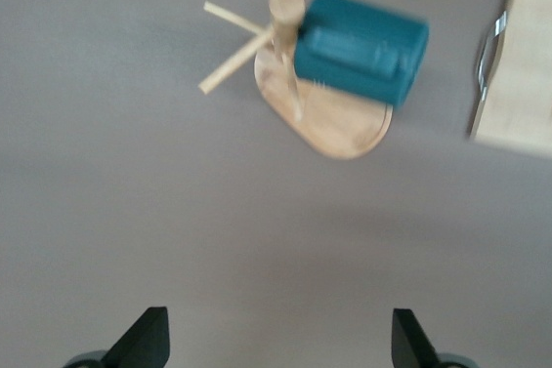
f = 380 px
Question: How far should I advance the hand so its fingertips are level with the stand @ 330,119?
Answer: Approx. 39.9 cm

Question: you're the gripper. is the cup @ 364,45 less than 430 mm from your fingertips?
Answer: Yes

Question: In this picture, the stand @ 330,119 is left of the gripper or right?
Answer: Right

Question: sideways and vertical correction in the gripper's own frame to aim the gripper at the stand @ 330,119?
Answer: 4.8 cm right and 12.7 cm up

